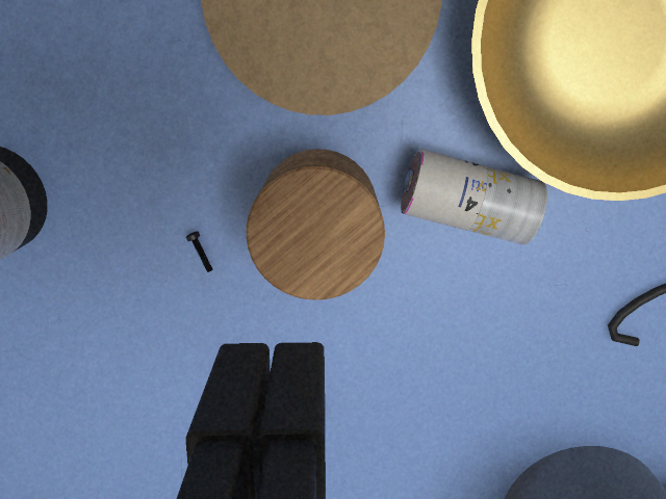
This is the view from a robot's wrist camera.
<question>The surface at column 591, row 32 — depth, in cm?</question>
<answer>Roughly 22.9 cm</answer>
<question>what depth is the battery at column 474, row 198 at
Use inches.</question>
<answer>Roughly 8.9 in</answer>
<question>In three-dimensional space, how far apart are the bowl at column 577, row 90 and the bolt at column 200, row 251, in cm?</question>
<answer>Roughly 16.3 cm</answer>
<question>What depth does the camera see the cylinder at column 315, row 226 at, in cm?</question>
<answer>Roughly 20.9 cm</answer>
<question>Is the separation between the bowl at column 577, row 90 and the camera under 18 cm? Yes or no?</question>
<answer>No</answer>
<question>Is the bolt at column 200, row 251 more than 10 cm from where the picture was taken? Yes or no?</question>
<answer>Yes</answer>
